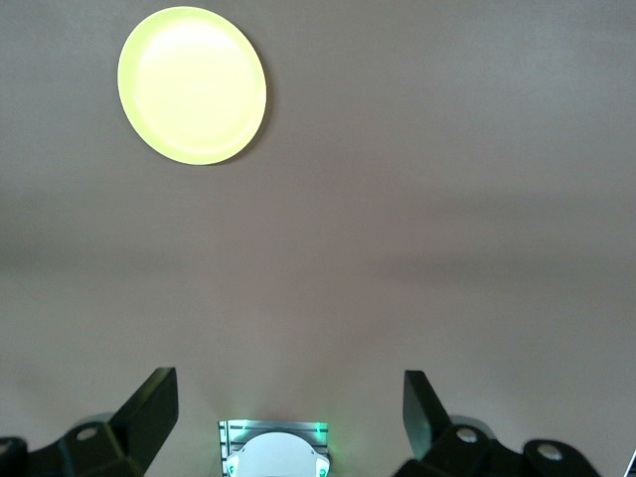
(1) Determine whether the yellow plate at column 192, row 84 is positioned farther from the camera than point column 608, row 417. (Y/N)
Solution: N
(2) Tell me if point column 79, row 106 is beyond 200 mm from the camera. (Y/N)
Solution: Y
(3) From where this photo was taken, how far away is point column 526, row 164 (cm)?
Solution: 53.3 cm
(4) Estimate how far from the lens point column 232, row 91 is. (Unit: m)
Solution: 0.494 m
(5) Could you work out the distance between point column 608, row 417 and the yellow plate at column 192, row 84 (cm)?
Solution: 88.8 cm
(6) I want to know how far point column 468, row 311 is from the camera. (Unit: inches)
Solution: 24.2 in
